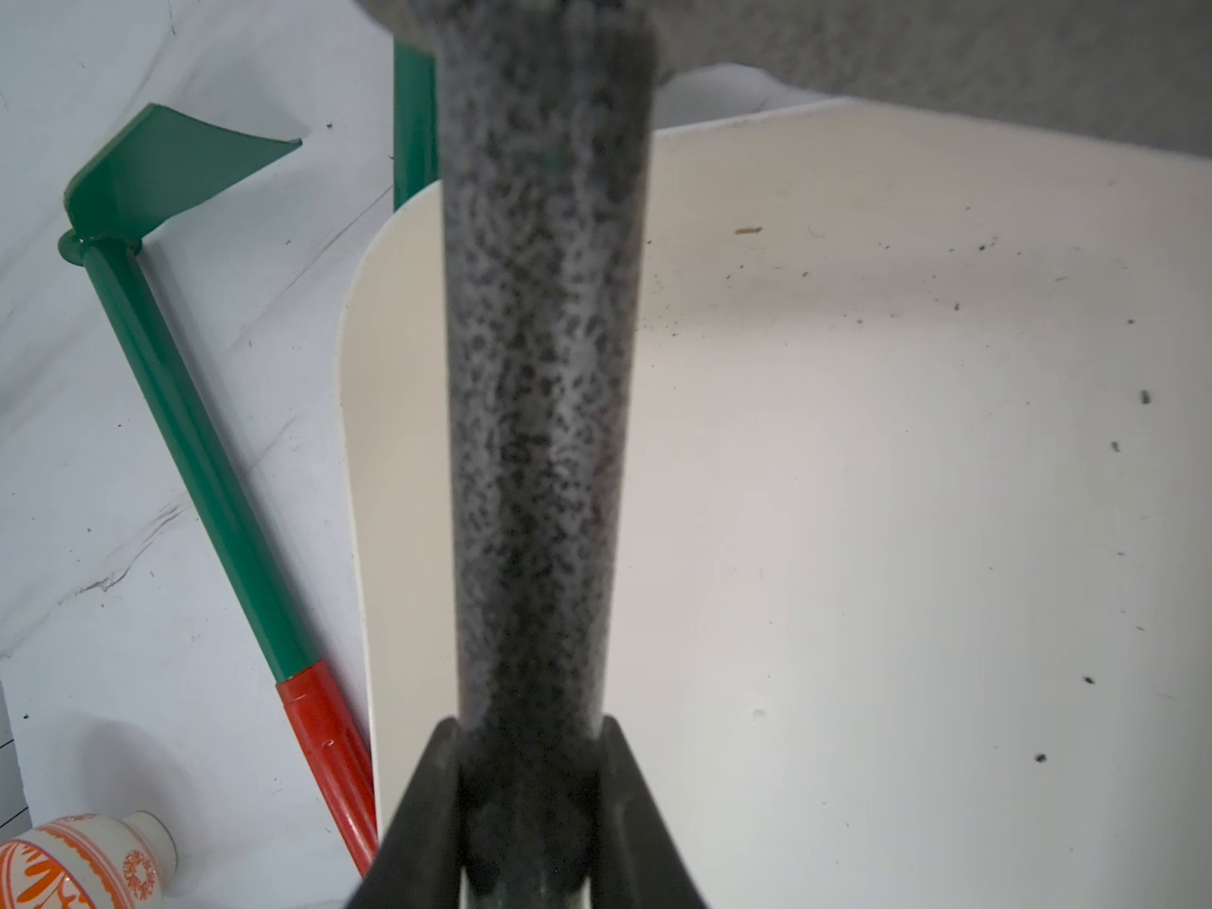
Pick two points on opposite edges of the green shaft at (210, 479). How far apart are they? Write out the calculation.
Physical size ~ 22.5 cm
Edges: (99, 239), (299, 671)
Size in the image = sqrt((299 - 99)**2 + (671 - 239)**2) = 476 px
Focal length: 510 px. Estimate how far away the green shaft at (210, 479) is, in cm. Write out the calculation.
Distance from the camera = focal length * physical size / size in the image = 510 * 22.5 / 476 = 24.1 cm
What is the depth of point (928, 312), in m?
0.168
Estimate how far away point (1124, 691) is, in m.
0.165
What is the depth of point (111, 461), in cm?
30.5
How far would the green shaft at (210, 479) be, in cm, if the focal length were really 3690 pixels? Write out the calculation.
Distance from the camera = focal length * physical size / size in the image = 3690 * 22.5 / 476 = 174.4 cm
